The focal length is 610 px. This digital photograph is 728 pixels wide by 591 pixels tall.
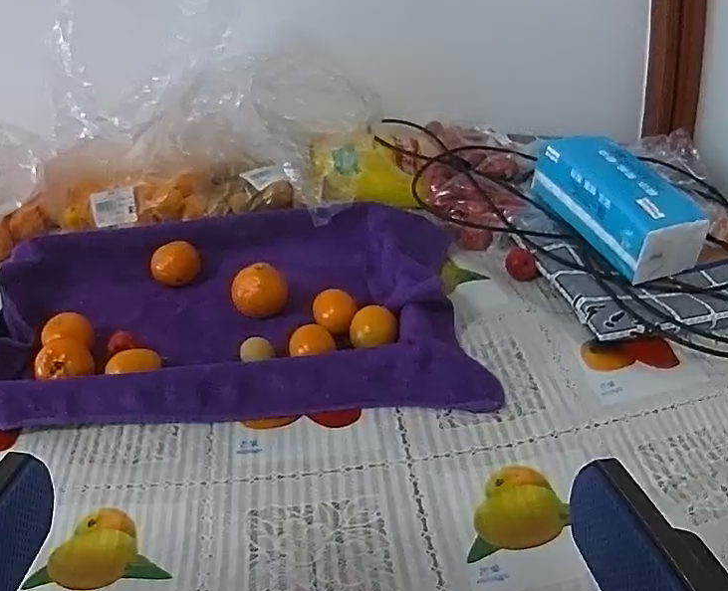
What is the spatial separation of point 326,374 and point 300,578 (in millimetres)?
135

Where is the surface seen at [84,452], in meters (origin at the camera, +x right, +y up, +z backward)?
(-0.184, -0.105, -0.367)

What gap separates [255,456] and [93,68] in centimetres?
33.1

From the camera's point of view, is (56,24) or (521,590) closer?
(521,590)

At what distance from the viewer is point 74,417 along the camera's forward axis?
0.372 metres

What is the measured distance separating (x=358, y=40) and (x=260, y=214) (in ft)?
0.809

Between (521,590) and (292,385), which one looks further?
(292,385)

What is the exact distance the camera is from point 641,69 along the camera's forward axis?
2.270ft

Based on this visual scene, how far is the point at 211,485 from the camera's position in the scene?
1.144 feet

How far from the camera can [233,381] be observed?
15.00 inches

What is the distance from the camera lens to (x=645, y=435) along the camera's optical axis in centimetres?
36.1

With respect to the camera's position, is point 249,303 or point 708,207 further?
point 708,207

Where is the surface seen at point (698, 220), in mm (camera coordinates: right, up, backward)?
(281, 61, -456)

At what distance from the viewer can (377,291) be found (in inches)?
18.91

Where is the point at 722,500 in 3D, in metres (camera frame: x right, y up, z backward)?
(0.217, -0.123, -0.308)

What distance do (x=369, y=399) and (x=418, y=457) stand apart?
0.052 metres

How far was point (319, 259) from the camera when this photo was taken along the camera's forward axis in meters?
0.535

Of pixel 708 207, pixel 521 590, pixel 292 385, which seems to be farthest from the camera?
pixel 708 207

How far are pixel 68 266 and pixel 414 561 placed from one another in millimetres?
407

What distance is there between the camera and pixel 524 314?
1.521 ft

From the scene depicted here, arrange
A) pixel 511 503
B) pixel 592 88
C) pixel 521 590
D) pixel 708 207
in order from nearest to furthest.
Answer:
pixel 521 590, pixel 511 503, pixel 708 207, pixel 592 88

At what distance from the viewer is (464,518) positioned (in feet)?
1.065

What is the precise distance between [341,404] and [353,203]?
0.220 meters
